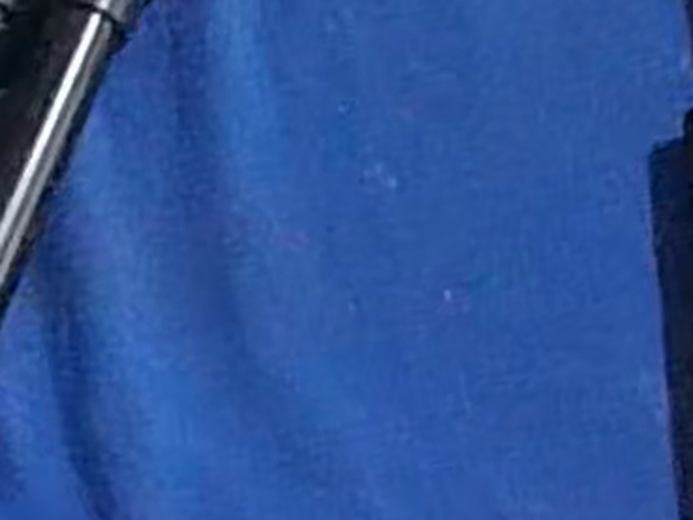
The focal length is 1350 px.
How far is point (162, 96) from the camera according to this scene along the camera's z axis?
1.646ft

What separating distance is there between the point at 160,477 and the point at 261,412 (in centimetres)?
3.9

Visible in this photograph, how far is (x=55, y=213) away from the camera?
476 mm

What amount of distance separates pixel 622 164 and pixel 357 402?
0.450 ft

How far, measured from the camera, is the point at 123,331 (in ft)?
1.508

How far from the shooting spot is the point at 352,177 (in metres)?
0.494

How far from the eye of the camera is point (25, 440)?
1.435 ft

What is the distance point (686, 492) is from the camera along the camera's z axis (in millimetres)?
436

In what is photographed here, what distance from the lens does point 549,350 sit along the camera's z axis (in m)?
0.466

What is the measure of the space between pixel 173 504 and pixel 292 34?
0.189m

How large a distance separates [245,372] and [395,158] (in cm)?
10.0

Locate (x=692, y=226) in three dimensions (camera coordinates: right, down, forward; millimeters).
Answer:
(124, -12, 475)

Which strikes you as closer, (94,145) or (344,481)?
(344,481)

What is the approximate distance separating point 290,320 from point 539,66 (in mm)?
143

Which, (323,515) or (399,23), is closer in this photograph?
(323,515)

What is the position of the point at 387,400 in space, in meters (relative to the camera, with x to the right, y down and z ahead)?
(0.014, 0.048, 0.456)

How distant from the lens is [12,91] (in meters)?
0.478

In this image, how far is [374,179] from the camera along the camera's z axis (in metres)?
0.495

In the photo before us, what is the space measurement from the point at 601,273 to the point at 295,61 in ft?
0.462

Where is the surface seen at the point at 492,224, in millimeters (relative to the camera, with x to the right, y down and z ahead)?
(53, -13, 488)
